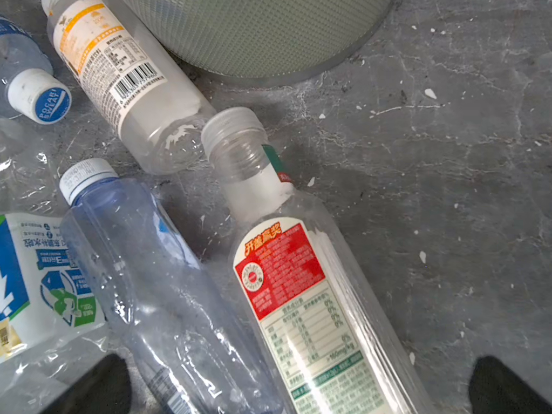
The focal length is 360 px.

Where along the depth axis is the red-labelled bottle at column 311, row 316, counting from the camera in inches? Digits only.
6.7

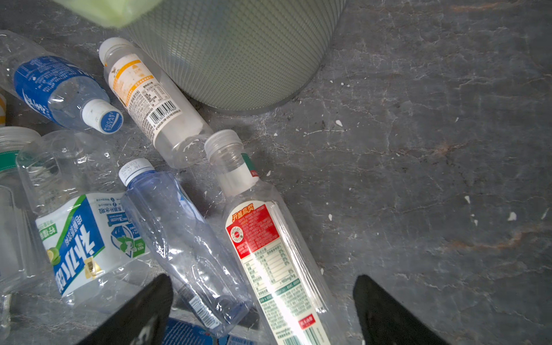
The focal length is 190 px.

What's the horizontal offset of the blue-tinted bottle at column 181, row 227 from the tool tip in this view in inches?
3.0 to the left

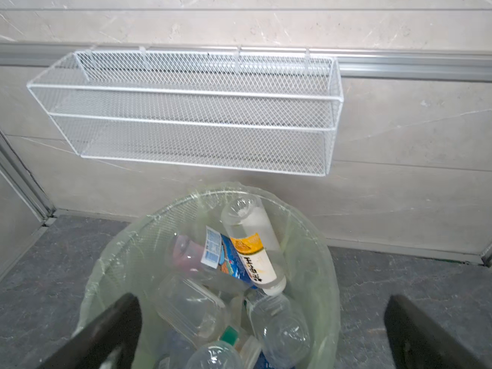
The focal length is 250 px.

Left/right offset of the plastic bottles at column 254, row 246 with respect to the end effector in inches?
0.3 to the left

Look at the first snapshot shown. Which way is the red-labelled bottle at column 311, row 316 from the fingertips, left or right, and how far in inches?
0.3 to the right

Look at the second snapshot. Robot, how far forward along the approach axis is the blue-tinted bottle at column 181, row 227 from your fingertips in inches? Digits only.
3.3

